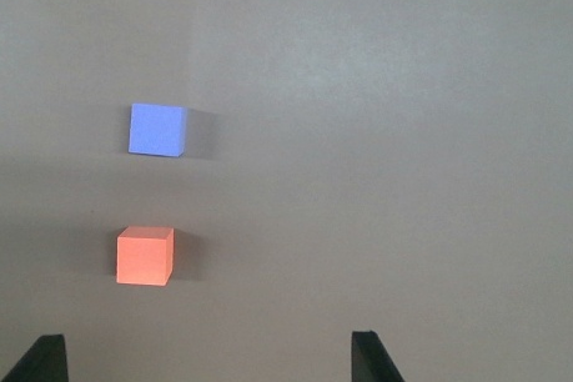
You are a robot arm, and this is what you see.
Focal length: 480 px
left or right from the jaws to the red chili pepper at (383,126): not found
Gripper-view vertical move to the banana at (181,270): not in view
